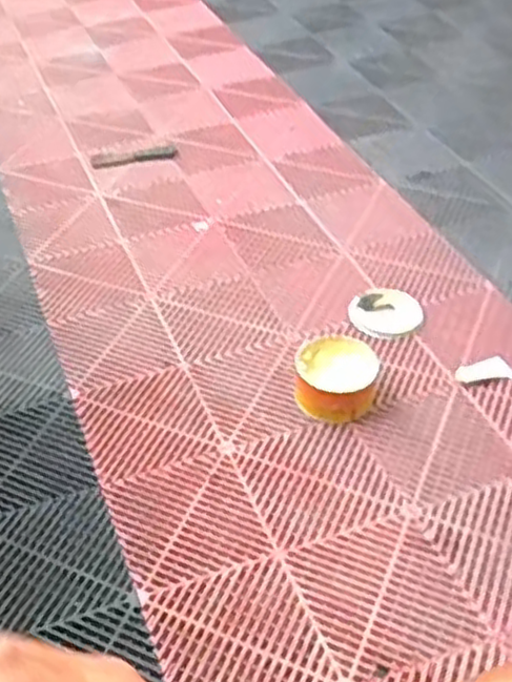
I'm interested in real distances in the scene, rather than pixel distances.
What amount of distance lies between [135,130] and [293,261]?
2.282 ft

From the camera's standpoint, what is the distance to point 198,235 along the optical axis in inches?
63.30

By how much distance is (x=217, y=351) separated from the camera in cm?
131.9

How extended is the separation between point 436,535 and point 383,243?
0.705 m

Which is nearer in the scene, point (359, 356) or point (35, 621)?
point (35, 621)

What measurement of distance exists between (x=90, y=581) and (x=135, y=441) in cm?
24.6

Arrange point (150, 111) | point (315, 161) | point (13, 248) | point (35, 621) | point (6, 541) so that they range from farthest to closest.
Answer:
point (150, 111), point (315, 161), point (13, 248), point (6, 541), point (35, 621)

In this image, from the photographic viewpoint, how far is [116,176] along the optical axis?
6.019 ft

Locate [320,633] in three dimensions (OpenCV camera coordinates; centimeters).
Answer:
(8.0, 36.3, 93.4)

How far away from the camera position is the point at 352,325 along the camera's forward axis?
1.382 meters

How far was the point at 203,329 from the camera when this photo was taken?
1378 millimetres

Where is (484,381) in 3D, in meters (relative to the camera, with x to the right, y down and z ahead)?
(0.363, 0.068, 1.269)

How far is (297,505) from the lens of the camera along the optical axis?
42.36 inches

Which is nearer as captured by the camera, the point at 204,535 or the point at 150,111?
the point at 204,535

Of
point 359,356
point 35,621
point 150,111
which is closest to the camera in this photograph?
point 35,621

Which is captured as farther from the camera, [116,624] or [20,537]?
[20,537]

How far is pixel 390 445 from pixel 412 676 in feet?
1.188

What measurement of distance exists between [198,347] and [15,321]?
35.3cm

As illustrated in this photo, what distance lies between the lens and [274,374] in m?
1.285

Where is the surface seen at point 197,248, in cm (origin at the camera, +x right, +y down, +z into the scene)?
(-12.1, -18.7, 156.6)

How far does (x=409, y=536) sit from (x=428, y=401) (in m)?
0.269

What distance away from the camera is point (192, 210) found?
170.8cm

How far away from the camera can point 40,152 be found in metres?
1.930
